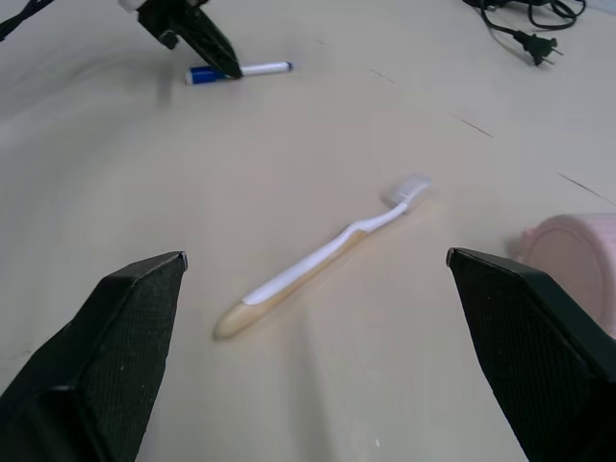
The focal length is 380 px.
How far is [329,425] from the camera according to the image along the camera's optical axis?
19.0cm

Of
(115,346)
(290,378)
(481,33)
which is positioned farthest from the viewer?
(481,33)

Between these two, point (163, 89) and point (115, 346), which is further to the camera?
point (163, 89)

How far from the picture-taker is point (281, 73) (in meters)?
0.41

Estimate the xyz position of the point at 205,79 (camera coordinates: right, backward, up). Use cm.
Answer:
(-9.8, -37.9, 15.3)

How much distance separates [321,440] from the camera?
0.610 ft

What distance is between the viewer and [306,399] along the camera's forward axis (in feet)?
0.65

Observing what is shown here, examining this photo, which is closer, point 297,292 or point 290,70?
point 297,292

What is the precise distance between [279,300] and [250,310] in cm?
2.0

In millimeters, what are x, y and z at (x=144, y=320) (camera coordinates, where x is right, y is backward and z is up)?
(-32, -76, -18)

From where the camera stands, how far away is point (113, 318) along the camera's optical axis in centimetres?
6.4

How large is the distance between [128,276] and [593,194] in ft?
1.17

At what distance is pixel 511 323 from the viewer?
74 millimetres

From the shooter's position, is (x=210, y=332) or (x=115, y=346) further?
(x=210, y=332)

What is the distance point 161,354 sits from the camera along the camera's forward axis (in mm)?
84

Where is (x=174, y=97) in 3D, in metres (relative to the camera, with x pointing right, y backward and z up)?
(-0.125, -0.369, 0.131)

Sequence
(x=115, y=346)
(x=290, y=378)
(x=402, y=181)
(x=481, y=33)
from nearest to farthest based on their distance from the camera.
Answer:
(x=115, y=346), (x=290, y=378), (x=402, y=181), (x=481, y=33)

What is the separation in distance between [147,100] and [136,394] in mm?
353

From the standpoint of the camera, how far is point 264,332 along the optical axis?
0.733 ft

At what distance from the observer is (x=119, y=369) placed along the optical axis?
6.4 centimetres

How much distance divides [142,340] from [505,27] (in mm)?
619

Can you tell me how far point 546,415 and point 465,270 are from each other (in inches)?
1.48
